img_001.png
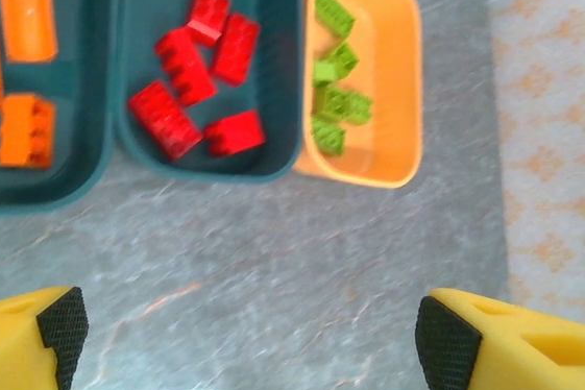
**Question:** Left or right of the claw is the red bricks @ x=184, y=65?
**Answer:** left

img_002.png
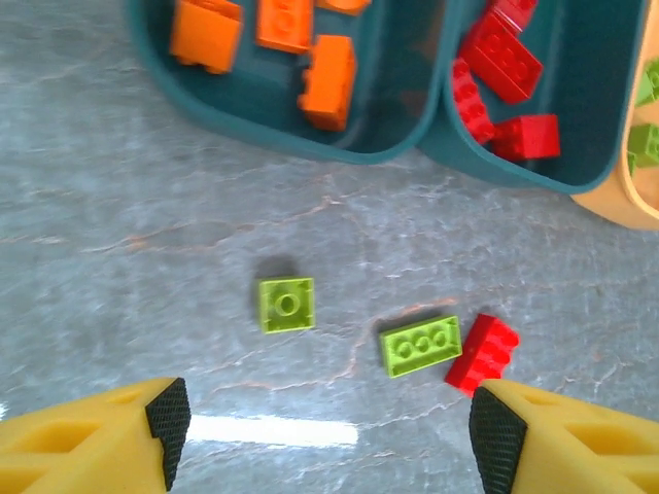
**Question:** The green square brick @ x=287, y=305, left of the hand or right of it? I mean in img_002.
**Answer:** left

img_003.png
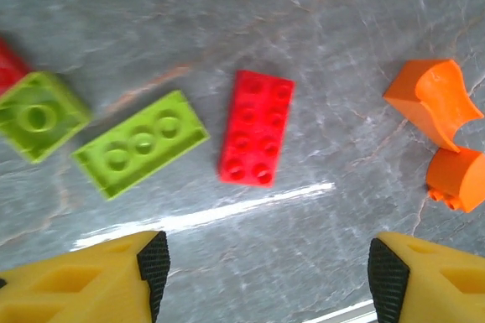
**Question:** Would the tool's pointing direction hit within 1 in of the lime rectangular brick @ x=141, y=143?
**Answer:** No.

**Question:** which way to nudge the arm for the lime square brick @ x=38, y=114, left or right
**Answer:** left

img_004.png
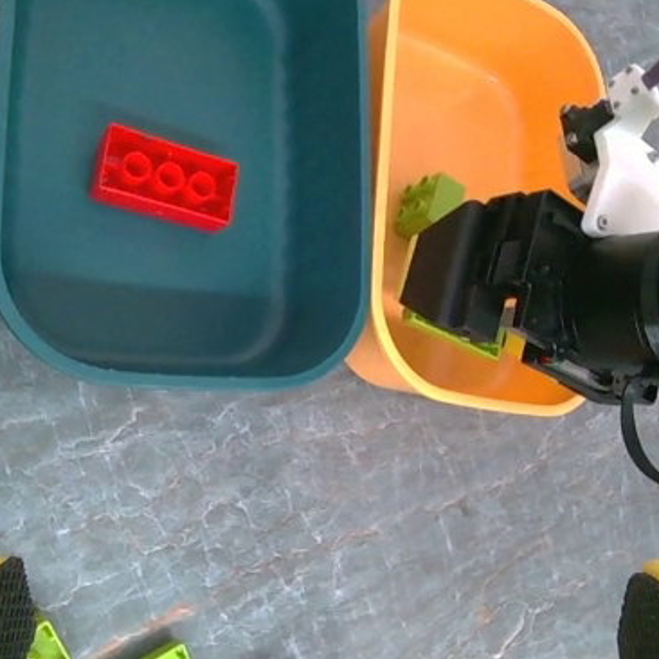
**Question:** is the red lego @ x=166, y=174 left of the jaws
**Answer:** Yes.

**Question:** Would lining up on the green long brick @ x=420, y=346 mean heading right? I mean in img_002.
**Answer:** Yes.

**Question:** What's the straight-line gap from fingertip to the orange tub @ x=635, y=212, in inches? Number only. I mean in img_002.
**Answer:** 14

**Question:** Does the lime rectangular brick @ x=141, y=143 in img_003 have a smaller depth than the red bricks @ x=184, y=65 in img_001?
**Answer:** Yes.

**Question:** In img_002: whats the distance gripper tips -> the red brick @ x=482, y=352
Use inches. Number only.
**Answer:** 10

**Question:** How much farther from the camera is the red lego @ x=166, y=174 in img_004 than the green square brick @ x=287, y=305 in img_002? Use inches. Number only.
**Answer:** 3

